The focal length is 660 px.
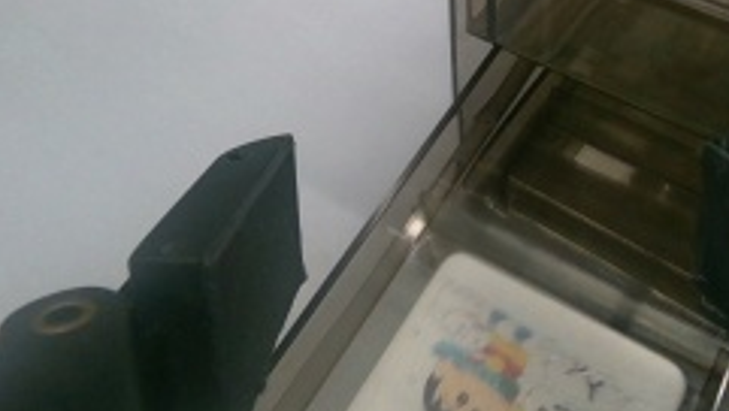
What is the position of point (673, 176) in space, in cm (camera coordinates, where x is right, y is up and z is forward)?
(9.9, 0.9, 20.2)

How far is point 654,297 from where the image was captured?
0.184 metres

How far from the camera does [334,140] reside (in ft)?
0.756

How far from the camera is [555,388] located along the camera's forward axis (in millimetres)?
174

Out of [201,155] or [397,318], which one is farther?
[201,155]

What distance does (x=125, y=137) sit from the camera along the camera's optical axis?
243mm

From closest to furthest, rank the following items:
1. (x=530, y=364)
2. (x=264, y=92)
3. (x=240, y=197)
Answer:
(x=240, y=197) < (x=530, y=364) < (x=264, y=92)

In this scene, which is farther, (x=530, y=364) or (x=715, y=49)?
(x=530, y=364)

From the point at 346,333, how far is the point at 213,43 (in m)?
0.136

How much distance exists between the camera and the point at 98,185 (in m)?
0.233

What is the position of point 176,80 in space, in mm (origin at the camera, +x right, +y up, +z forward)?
(-70, 48, 256)

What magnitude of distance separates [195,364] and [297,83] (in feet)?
0.600

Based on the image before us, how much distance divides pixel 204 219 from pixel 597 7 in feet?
0.265

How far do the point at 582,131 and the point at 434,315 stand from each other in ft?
0.265

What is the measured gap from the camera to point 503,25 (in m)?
0.135

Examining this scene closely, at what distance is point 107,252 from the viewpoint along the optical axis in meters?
0.219

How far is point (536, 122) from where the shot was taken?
0.704 feet

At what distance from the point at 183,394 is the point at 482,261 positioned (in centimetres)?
13.2

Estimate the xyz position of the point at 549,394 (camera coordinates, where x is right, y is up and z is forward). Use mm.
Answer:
(49, -49, 173)

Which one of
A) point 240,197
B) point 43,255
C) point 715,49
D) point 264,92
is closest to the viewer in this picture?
point 240,197

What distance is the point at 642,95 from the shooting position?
0.408ft

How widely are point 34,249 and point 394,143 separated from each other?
12.0 centimetres

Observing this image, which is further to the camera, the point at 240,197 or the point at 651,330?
the point at 651,330
